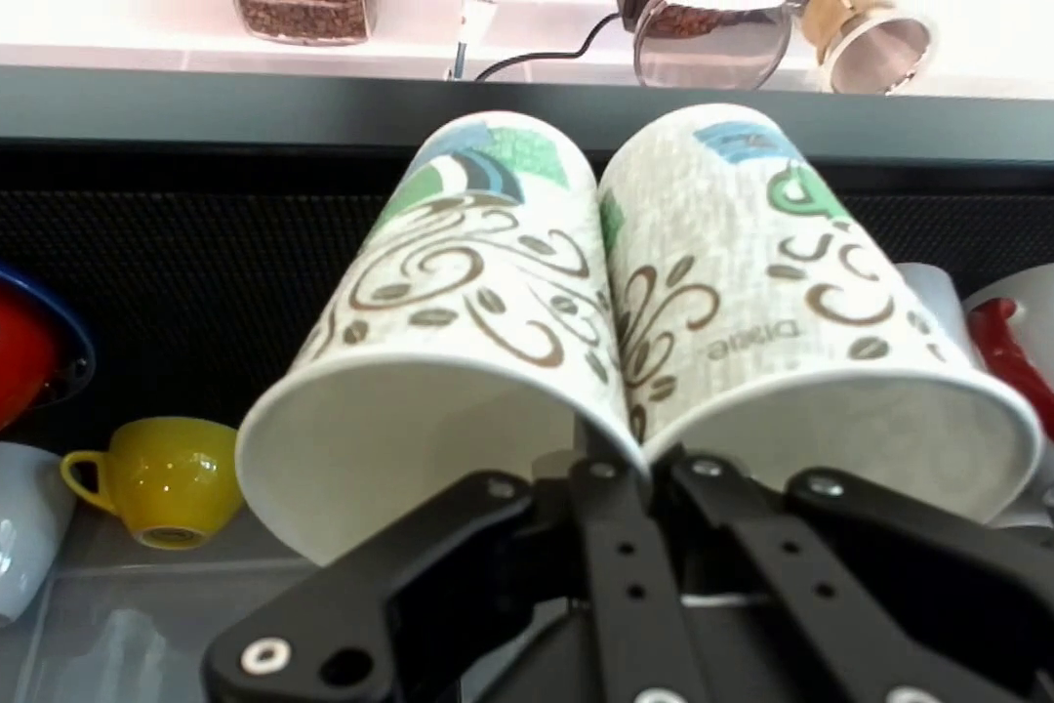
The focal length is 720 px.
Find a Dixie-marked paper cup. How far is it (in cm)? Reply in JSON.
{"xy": [790, 359], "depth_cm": 13.1}
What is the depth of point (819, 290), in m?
0.143
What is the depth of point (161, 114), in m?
0.278
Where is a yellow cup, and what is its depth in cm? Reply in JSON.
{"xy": [170, 491], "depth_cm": 42.6}
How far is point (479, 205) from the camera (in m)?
0.168
